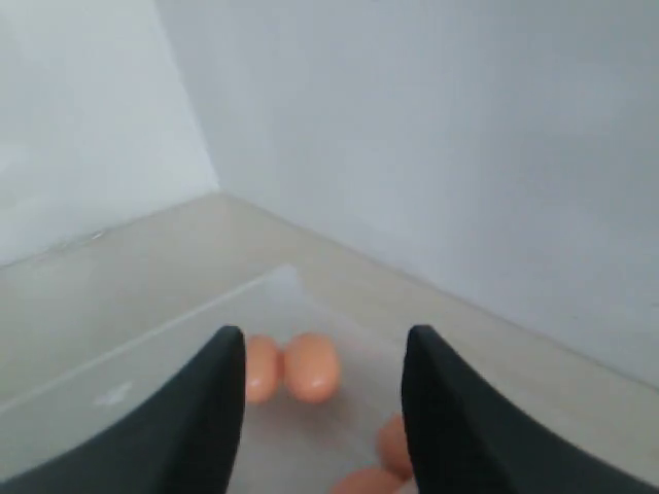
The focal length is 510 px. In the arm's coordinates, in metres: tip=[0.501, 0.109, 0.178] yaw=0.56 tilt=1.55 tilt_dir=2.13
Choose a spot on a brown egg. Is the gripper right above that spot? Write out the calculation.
Brown egg: pixel (312, 365)
Where the gripper would land: below the picture
Error right in the picture ≈ -0.039 m
Error up in the picture ≈ 0.207 m
Picture right, in the arm's axes = (cos(yaw), sin(yaw)) = (cos(0.56), sin(0.56)) = (0.847, 0.531)
Picture up, in the arm's axes = (-sin(yaw), cos(yaw)) = (-0.531, 0.847)
Move = error right × picture right + error up × picture up = -0.039 × (0.847, 0.531) + 0.207 × (-0.531, 0.847) = (-0.143, 0.155) m
Goal = tip + move = (0.501, 0.109) + (-0.143, 0.155) = (0.358, 0.264) m
Distance to move = √((-0.143)² + 0.155²) = 0.211 m
Lined up (within 0.02 m)? 0.211 ≥ 0.02, so no
